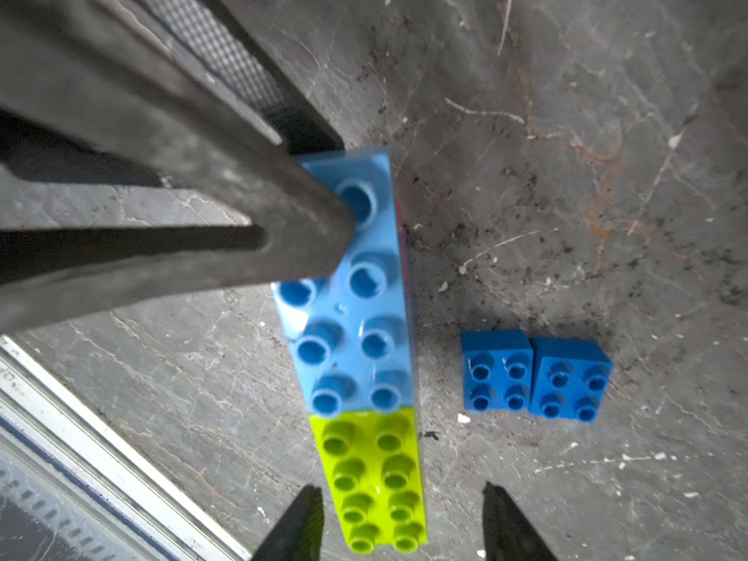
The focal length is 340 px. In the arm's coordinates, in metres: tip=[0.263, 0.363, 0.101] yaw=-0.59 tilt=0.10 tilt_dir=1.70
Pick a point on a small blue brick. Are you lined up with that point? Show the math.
Small blue brick: at (497, 354)
Going straight down, the gripper lands at: (412, 462)
Error right in the picture ≈ 0.035 m
Error up in the picture ≈ 0.005 m
Picture right, in the arm's axes = (cos(yaw), sin(yaw)) = (cos(-0.59), sin(-0.59)) = (0.831, -0.556)
Picture up, in the arm's axes = (-sin(yaw), cos(yaw)) = (0.556, 0.831)
Move = error right × picture right + error up × picture up = 0.035 × (0.831, -0.556) + 0.005 × (0.556, 0.831) = (0.032, -0.015) m
Target = tip + move = (0.263, 0.363) + (0.032, -0.015) = (0.295, 0.348) m
Distance to move = √(0.032² + (-0.015)²) = 0.035 m
Lined up (within 0.02 m)? 0.035 ≥ 0.02, so no
